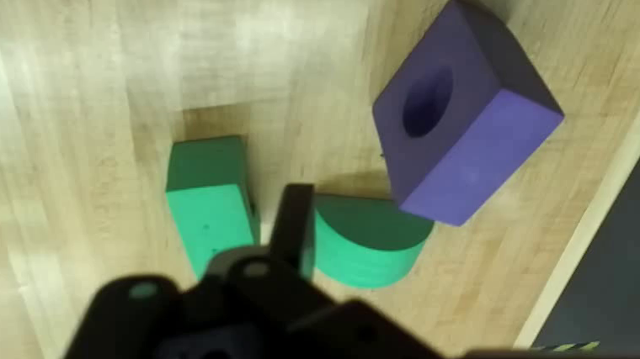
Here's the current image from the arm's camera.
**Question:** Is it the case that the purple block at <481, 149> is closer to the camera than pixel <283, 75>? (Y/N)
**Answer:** Y

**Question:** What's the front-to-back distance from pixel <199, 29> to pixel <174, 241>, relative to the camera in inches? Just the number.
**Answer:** 4.0

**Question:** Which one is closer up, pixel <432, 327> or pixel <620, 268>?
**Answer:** pixel <432, 327>

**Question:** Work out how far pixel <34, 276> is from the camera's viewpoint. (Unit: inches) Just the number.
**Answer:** 15.9

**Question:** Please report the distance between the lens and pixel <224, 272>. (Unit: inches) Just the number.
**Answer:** 4.8

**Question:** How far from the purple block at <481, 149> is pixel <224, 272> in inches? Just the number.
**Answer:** 6.5

